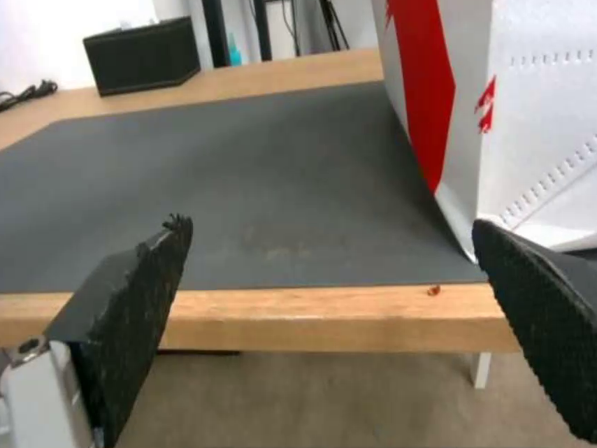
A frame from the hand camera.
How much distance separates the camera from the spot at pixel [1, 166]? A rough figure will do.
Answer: Its depth is about 52 cm.
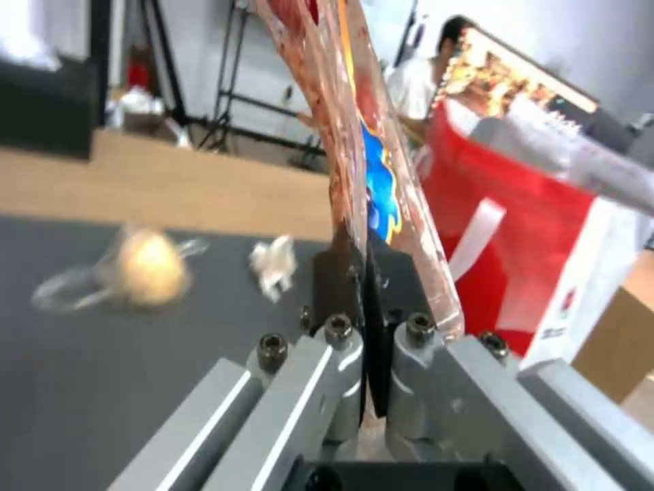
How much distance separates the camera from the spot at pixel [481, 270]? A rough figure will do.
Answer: Its depth is about 41 cm.
